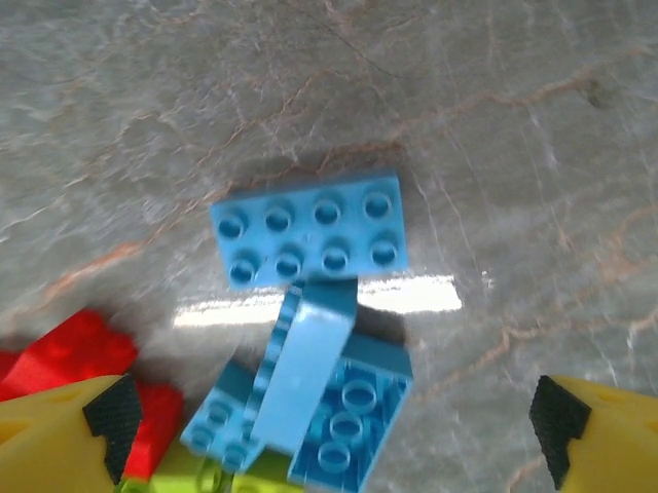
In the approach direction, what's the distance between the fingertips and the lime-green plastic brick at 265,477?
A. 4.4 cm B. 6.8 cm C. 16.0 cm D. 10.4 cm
A
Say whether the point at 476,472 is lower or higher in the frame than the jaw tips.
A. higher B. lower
B
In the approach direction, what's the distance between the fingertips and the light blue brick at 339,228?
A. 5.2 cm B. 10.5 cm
A
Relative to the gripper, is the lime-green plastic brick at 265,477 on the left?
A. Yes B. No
A
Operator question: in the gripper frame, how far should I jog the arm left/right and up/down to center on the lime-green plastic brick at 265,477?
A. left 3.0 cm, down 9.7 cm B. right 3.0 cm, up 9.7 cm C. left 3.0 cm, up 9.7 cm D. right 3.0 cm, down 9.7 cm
A
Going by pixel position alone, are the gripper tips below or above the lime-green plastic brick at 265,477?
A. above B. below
A
